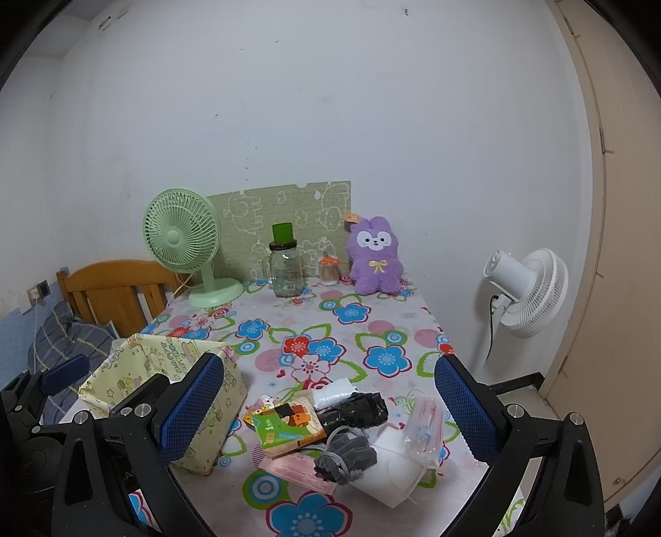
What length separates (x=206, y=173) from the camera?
0.679m

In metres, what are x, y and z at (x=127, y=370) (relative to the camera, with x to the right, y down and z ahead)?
(-0.326, 0.141, 0.297)

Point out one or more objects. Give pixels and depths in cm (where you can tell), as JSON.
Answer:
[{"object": "purple plush rabbit", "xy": [374, 257], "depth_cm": 64.1}, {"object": "green tissue pack", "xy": [285, 428], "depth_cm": 24.4}, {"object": "white fan", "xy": [527, 288], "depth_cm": 57.7}, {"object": "clear packet", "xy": [424, 426]}, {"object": "grey drawstring pouch", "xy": [345, 455], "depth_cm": 21.0}, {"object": "black pouch", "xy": [355, 411], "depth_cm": 27.7}]

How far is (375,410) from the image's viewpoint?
288mm

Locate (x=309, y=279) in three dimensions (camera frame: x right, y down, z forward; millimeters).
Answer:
(-59, -10, 775)

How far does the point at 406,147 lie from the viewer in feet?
2.108

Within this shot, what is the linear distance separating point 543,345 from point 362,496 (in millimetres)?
1281

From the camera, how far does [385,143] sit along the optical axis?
641 mm

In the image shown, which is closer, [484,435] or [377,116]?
[484,435]

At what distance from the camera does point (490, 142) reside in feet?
1.998

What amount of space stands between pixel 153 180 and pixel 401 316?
88.9cm

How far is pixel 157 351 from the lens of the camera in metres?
0.332

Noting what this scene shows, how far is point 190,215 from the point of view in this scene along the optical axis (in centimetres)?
50.8

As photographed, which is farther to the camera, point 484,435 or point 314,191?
point 314,191

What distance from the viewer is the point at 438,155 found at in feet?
2.116

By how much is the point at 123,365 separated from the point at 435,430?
449 millimetres

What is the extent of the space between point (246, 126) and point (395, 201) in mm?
503

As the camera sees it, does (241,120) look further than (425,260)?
No
